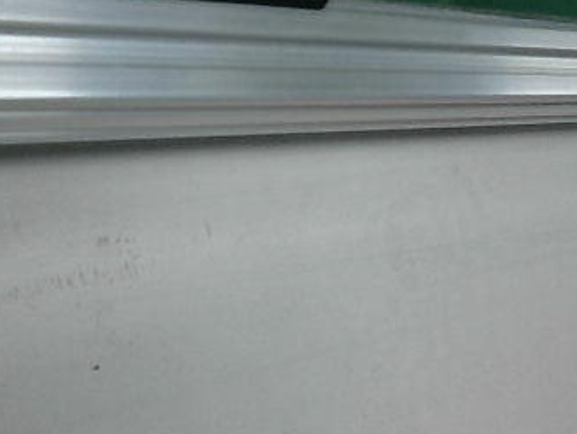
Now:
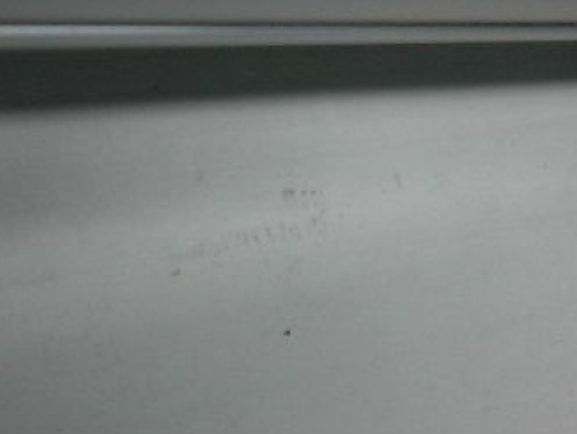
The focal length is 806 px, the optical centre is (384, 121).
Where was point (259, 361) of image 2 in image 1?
[67, 394]
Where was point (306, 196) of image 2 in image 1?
[120, 244]
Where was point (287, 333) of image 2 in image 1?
[96, 368]
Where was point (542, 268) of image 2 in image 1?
[341, 306]
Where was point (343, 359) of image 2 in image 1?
[149, 391]
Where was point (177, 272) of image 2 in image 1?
out of view
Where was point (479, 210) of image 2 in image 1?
[284, 255]
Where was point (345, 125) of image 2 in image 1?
[159, 179]
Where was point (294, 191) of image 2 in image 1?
[108, 239]
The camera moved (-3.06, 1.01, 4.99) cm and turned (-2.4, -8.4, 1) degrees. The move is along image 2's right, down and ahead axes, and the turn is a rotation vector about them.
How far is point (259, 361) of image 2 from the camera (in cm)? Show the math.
Same point in image 1: (67, 394)
Lens distortion: small
Without the rotation = (67, 394) rotated by (2.4, 8.4, -1) degrees = (204, 350)
Shift in x = 204 - 259 = -55 px
Pixels from centre = 204 - 384 = -180 px
Depth = (focal length * move right - pixels from centre * move ahead) / shift = (806 * (-3.06) - (-180) * 4.99) / (-55) = (-2466.36 - (-898.2)) / (-55) = -1568.16 / (-55) = 28.5 cm
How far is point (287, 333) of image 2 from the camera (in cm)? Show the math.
Same point in image 1: (96, 368)
Lens distortion: small
Without the rotation = (96, 368) rotated by (2.4, 8.4, -1) degrees = (230, 326)
Shift in x = 230 - 287 = -57 px
Pixels from centre = 230 - 384 = -154 px
Depth = (focal length * move right - pixels from centre * move ahead) / shift = (806 * (-3.06) - (-154) * 4.99) / (-57) = (-2466.36 - (-768.46)) / (-57) = -1697.9 / (-57) = 29.8 cm
